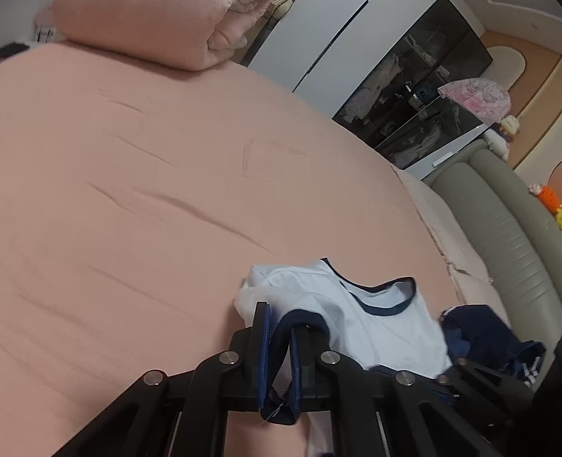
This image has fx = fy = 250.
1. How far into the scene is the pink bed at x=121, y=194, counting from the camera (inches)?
It's about 8.2 in away.
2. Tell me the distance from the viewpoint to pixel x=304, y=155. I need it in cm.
Depth: 52.2 cm.
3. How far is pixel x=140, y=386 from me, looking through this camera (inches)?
The depth is 2.3 in.
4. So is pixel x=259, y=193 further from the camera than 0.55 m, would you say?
no
